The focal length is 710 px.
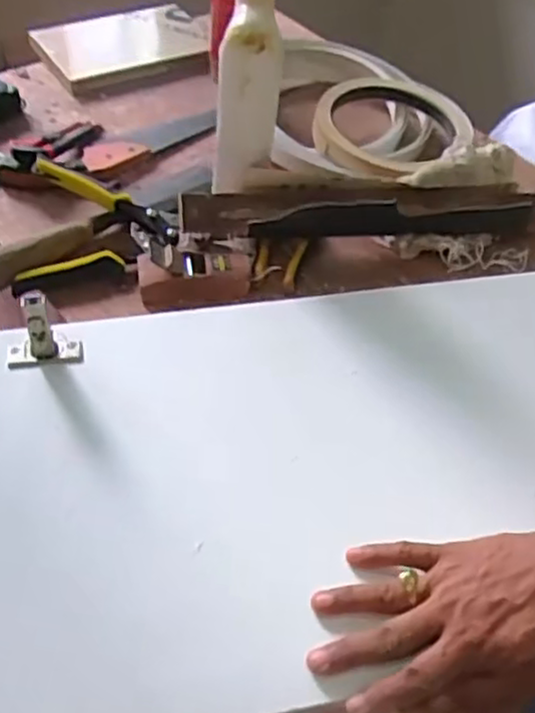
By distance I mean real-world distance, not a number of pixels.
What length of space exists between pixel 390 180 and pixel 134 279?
29.8 cm

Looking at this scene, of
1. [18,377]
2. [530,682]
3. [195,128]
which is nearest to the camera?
[530,682]

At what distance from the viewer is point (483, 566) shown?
468 millimetres

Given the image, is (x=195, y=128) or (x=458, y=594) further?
(x=195, y=128)

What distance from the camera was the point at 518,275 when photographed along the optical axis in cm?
73.6

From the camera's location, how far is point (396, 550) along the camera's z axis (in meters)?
0.50

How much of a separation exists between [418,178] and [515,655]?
20.14 inches

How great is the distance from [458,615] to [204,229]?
0.44 metres

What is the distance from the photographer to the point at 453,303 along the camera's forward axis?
70.5 cm

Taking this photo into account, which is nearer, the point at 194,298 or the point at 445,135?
the point at 194,298

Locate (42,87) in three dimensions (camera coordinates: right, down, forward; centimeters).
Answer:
(-29.7, -35.6, 93.9)

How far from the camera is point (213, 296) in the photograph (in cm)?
69.5

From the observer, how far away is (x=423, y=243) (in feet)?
2.54

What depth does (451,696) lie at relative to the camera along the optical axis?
1.464 ft

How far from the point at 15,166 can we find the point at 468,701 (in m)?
0.68

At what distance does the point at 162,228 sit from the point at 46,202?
15.7cm

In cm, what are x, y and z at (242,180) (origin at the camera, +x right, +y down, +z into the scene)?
(-2.5, -17.8, 72.5)

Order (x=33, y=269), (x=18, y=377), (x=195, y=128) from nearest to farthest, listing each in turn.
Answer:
1. (x=18, y=377)
2. (x=33, y=269)
3. (x=195, y=128)

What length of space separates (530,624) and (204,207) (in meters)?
0.48

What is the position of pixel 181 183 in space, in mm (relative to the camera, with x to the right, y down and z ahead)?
(-100, -202, 832)

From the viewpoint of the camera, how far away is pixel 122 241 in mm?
719

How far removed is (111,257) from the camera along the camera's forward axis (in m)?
0.70

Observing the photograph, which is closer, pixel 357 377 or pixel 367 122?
pixel 357 377
